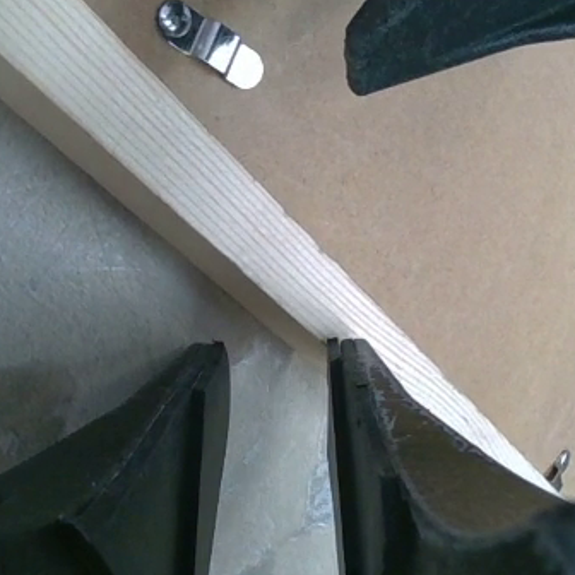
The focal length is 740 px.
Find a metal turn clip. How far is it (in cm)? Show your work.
Pixel: (192, 31)
Endpoints: (157, 10), (262, 75)
Apparent size = √((262 - 157)² + (75 - 10)²) = 123 px
True size ≈ 2.3 cm
Distance from the camera = focal length × true size / apparent size = 740 × 2.3 / 123 = 13.8 cm
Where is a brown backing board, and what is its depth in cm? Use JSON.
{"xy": [539, 194], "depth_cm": 21.1}
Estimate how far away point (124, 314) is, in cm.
13.7
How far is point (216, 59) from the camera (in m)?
0.131
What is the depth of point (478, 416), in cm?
19.2
